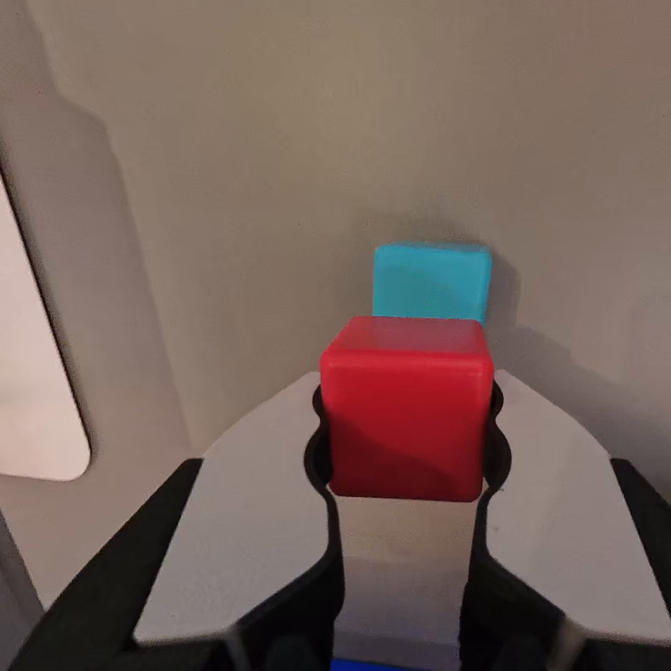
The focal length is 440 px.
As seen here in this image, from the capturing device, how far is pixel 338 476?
114mm

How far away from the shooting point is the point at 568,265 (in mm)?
178

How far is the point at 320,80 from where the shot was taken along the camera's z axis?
19.7 centimetres

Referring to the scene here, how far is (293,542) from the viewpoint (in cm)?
7.1

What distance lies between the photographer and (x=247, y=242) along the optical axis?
225mm

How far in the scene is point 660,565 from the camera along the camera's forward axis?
0.057m

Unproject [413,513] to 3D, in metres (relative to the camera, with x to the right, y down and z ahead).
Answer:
(0.044, 0.101, 0.233)

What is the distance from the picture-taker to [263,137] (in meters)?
0.211

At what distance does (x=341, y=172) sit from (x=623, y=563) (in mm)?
181

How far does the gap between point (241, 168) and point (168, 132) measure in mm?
35

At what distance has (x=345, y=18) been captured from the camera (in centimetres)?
18.9

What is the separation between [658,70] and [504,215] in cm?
6.8

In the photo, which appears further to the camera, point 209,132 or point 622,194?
point 209,132

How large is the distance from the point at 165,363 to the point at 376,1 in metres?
0.189

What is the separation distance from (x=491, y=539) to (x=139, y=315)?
23.1cm

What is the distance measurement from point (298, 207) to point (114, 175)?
3.50 inches

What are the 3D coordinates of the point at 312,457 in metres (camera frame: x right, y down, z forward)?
(-0.004, 0.027, 0.093)

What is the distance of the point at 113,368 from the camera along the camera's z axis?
271 millimetres

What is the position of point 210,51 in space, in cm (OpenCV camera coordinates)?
(-4.6, -10.9, 21.0)
